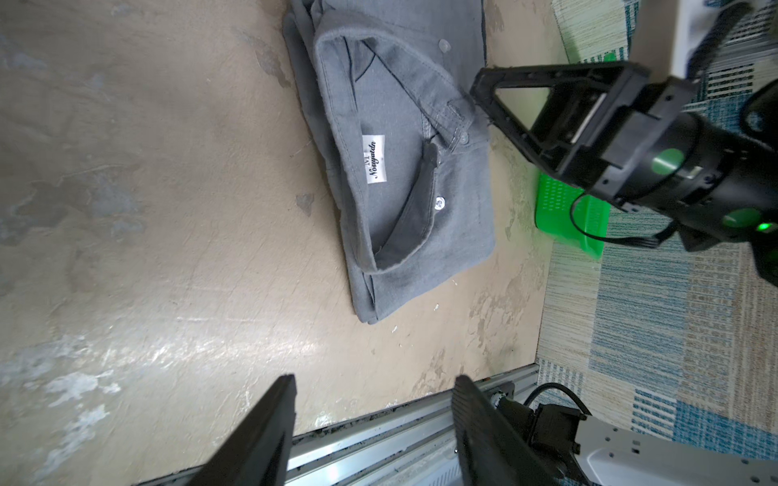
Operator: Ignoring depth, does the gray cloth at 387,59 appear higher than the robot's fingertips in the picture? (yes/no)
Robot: Yes.
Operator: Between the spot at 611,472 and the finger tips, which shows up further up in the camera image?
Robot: The finger tips.
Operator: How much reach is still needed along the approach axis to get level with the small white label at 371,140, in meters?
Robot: 0.154 m.
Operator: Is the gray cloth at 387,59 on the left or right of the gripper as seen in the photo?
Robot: Right.
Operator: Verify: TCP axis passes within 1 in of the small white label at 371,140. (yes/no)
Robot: No.
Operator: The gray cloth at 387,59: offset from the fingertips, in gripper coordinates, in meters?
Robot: Right by 0.014 m, then up by 0.106 m, then forward by 0.173 m.
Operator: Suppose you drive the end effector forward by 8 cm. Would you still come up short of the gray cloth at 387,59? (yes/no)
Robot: Yes.
